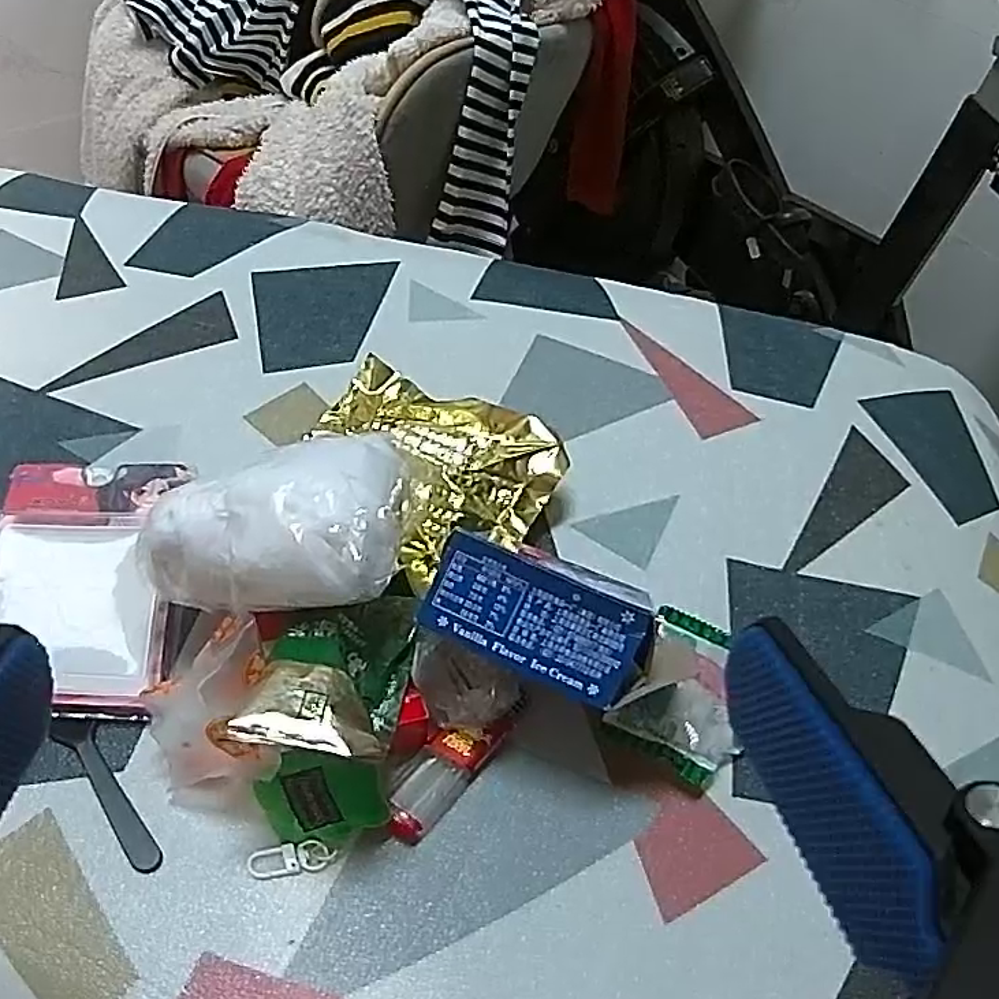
Operator: Test: the blue ice cream box @ (535,623) width greater than 7 cm?
Robot: nope
Operator: Measure longest side of the blue ice cream box @ (535,623).
Robot: 8.6 cm
Operator: Say how far the gold foil wrapper @ (459,446) is from the patterned table @ (528,958).
Robot: 25.2 cm
Operator: Which lies at the greater depth: the white plastic bag @ (275,535) or the gold foil wrapper @ (459,446)?
Robot: the gold foil wrapper
